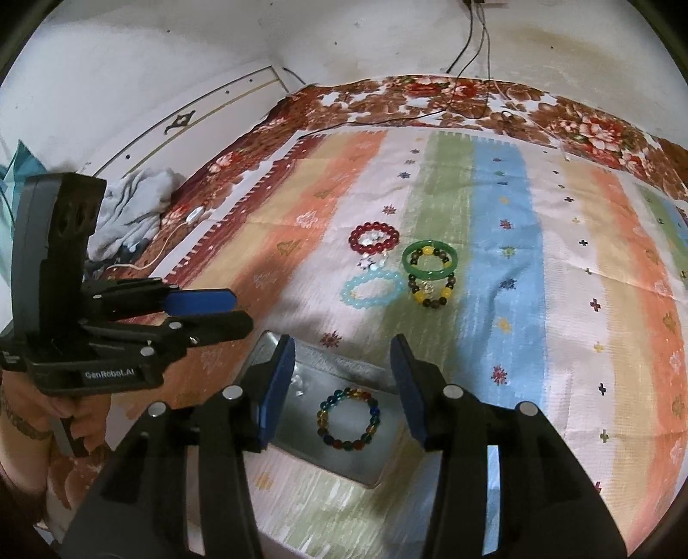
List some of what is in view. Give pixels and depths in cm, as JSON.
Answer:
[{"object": "metal tin", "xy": [344, 467], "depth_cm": 20.0}]

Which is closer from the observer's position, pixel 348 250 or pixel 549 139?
pixel 348 250

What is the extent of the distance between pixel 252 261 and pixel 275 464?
300 mm

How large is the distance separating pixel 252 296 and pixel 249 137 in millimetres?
745

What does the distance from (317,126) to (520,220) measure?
2.248ft

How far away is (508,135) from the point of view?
53.0 centimetres

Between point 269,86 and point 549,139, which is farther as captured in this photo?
point 269,86

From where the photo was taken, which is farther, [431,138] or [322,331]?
[431,138]

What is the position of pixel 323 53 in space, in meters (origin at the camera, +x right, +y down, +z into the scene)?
(-0.097, -1.015, 0.868)

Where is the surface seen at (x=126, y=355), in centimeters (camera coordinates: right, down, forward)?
(-9.5, 3.4, 8.2)

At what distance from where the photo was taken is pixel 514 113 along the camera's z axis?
0.588 m

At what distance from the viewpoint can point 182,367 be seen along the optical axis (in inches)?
11.59

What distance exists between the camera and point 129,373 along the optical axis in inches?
3.13

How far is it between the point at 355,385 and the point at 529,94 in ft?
3.348

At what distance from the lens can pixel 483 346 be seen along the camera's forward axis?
0.803 feet

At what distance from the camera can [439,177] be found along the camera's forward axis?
45.3cm

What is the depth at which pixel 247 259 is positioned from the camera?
412 mm

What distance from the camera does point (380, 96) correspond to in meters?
0.791
